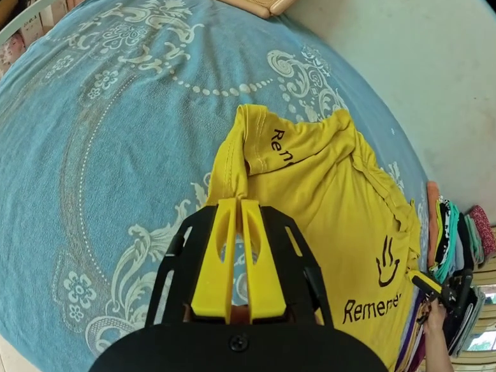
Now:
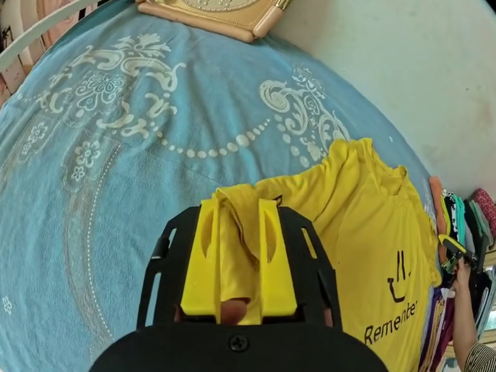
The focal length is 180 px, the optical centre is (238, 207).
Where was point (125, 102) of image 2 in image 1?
[146, 46]
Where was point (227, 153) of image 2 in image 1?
[228, 95]
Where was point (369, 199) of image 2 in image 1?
[361, 170]
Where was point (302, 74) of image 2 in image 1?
[311, 52]
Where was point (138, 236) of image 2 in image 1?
[136, 145]
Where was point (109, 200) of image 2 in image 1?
[117, 114]
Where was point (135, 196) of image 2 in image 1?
[140, 114]
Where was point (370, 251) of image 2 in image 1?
[358, 218]
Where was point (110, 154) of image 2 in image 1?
[126, 81]
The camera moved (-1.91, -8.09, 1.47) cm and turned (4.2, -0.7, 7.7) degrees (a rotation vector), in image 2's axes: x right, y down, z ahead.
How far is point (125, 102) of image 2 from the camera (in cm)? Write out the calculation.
Match in image 1: (146, 46)
Lens distortion: too large to triangulate
Estimated depth ≈ 22.5 cm
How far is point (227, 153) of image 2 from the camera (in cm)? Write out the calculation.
Match in image 1: (228, 95)
Lens distortion: too large to triangulate
Estimated depth ≈ 26.2 cm
